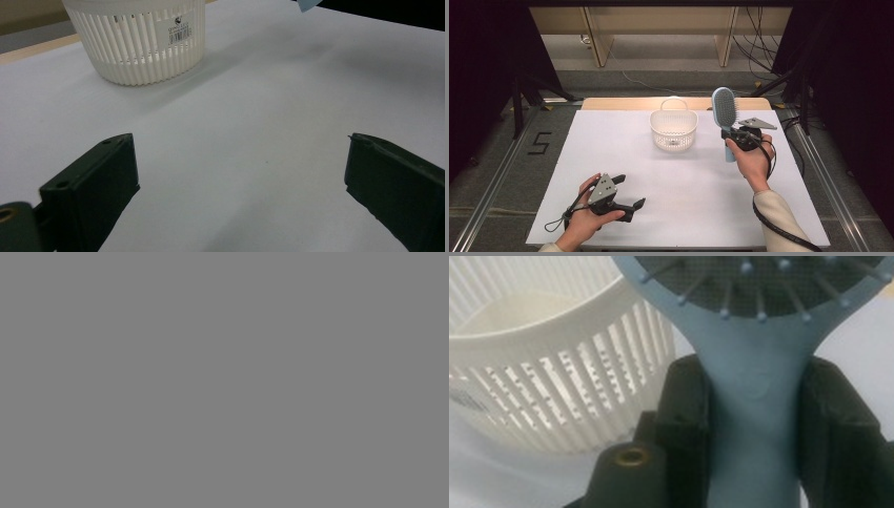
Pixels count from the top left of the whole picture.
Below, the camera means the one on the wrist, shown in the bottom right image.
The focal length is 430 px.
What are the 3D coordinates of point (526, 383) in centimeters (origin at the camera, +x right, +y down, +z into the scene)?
(-6.5, 0.1, 19.8)

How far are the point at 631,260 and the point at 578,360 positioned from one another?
114 millimetres

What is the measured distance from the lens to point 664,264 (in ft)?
0.268

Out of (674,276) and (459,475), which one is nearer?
(674,276)

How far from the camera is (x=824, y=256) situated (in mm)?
73

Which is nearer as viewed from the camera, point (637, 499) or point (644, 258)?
point (637, 499)

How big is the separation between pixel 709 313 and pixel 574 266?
0.214m

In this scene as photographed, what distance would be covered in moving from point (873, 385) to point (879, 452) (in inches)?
8.01

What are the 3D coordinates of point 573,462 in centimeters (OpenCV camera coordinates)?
(-5.6, 4.5, 25.2)

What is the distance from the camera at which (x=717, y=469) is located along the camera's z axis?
9.2 cm

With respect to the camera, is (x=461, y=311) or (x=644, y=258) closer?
(x=644, y=258)

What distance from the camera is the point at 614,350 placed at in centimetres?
20.2

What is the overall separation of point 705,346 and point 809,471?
0.033 m

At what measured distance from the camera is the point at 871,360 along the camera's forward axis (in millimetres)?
264

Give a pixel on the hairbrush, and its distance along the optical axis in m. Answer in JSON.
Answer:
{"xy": [758, 272], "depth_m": 0.078}

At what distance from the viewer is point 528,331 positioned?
0.172 metres

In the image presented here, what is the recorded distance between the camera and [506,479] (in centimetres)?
25.2

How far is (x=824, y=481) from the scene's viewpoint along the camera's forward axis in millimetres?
74
